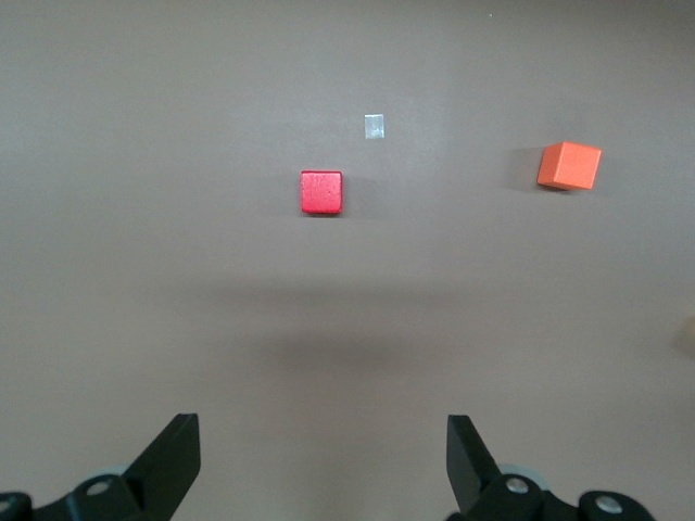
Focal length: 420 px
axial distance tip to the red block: 0.345 meters
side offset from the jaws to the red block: Left 0.025 meters
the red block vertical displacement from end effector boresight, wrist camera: Up 0.118 meters
